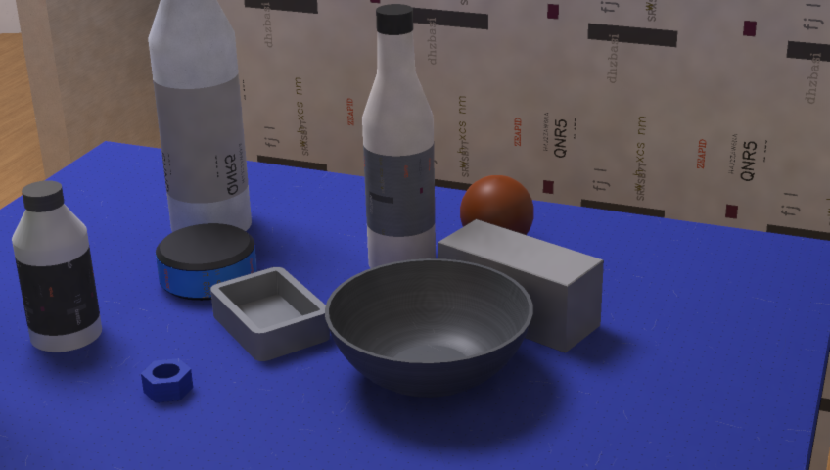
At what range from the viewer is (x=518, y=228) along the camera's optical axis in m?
1.117

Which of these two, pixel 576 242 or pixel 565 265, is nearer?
pixel 565 265

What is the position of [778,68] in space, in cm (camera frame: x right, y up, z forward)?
(39.3, 18.0, 137.5)

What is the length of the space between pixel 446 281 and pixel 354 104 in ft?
2.014

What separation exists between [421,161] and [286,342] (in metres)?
0.193

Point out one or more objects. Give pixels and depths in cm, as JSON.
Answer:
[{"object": "bottle", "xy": [55, 271], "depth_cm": 97.8}, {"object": "box", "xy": [543, 277], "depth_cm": 97.5}]

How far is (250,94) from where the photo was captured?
1.636 meters

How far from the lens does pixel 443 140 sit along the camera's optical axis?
5.125 ft

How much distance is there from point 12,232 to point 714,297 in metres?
0.650

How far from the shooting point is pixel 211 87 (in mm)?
1113

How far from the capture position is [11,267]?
1139 millimetres

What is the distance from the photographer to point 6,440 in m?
0.904

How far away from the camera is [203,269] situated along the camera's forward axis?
1.061 m

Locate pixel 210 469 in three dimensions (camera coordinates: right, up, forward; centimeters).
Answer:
(-13.9, -16.0, 86.8)

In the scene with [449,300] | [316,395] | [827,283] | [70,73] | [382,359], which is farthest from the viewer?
[70,73]

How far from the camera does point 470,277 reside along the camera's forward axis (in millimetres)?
1008

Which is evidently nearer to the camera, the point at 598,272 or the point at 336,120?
the point at 598,272

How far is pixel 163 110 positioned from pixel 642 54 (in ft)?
1.866
